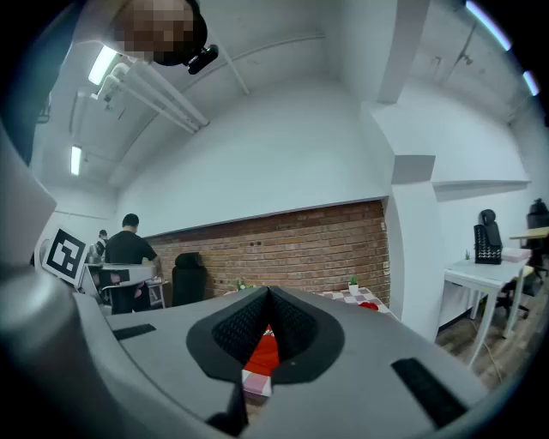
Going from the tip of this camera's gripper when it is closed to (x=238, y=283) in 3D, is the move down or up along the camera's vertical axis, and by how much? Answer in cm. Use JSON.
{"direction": "down", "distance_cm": 43.3}

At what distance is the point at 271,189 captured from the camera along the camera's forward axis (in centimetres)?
100.4

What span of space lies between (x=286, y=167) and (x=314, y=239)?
620 mm

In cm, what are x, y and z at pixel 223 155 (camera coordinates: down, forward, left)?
(-70.2, 120.6, 49.5)

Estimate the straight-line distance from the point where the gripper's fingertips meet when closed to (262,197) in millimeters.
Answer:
953

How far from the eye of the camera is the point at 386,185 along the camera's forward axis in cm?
73.2

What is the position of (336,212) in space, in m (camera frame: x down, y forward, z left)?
(-0.089, 0.971, -0.523)

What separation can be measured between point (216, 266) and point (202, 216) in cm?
52.8

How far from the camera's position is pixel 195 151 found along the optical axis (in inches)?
53.90

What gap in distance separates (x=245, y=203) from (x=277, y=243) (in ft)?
1.415

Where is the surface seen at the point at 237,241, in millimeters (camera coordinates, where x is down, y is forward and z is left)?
(171, 1203, 325)

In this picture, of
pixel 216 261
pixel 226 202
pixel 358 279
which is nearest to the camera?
pixel 358 279

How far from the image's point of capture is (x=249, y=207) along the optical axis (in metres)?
1.043

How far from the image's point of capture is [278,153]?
40.39 inches

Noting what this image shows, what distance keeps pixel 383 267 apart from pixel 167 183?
2582mm

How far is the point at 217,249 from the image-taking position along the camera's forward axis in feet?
4.139

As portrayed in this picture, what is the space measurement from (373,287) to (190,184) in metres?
2.030

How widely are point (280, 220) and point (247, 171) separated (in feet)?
1.731

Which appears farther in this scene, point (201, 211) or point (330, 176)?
point (201, 211)

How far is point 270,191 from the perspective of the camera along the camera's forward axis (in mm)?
1005

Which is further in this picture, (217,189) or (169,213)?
(169,213)

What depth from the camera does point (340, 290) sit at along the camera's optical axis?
34.78 inches

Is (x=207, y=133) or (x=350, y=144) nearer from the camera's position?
(x=350, y=144)

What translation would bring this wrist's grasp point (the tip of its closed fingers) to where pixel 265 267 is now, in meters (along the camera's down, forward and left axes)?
(0.328, 0.987, 0.044)

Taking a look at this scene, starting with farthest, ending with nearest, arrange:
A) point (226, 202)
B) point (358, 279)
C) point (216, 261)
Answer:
point (216, 261)
point (226, 202)
point (358, 279)

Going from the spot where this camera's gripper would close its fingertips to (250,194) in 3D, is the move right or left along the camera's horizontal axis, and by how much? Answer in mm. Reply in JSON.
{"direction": "left", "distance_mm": 163}

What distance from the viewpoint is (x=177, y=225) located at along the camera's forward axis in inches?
51.27
